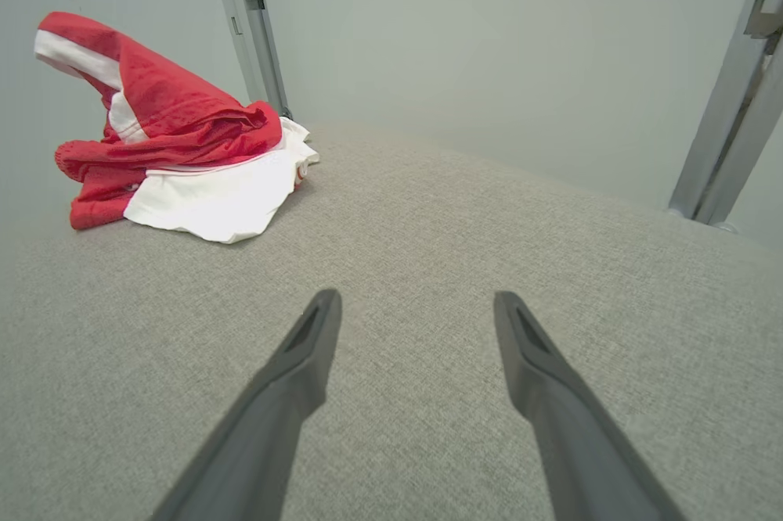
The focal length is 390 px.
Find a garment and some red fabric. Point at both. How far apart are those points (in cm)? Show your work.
Garment: pixel (217, 203), depth ~ 32.9 cm
Red fabric: pixel (206, 131), depth ~ 34.8 cm
Difference across the image ~ 7.2 cm
Depth difference = 34.8 - 32.9 = 1.9 cm
Distance = sqrt(difference across the image**2 + depth difference**2) = sqrt(7.2**2 + 1.9**2) = 7.4 cm
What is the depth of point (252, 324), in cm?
22.7
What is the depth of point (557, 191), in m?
0.348
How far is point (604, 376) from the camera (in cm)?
18.1
